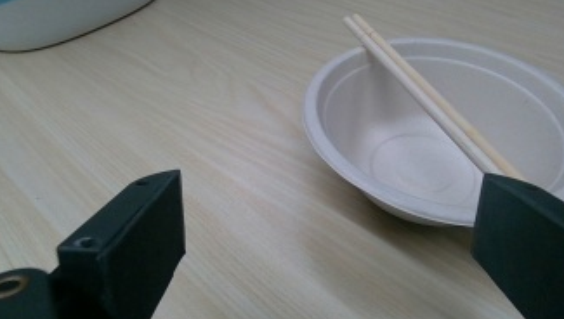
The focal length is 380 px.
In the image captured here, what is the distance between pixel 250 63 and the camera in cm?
29.3

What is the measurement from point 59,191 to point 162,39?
17.0 cm

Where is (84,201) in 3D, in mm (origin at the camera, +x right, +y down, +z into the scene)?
(-105, 23, 202)

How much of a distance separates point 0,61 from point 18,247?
20.2cm

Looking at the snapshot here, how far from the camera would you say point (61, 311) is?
66 millimetres

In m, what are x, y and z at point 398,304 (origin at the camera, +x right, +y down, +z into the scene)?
(0.049, 0.061, 0.157)

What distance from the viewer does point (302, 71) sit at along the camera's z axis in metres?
0.282

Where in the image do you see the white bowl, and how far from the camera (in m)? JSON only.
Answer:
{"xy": [412, 160], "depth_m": 0.215}

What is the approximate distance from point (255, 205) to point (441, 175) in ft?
0.339

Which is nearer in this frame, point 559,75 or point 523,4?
point 559,75

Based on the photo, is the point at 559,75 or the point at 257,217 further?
the point at 559,75

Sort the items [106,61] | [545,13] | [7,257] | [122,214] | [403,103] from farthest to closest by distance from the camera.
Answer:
1. [545,13]
2. [106,61]
3. [403,103]
4. [7,257]
5. [122,214]

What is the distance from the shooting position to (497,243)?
8.8cm

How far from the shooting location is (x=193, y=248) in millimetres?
179

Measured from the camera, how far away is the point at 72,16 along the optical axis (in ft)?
1.043

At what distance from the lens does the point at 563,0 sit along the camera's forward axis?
0.352 m

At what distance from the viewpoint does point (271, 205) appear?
0.196m

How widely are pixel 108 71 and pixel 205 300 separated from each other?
209mm
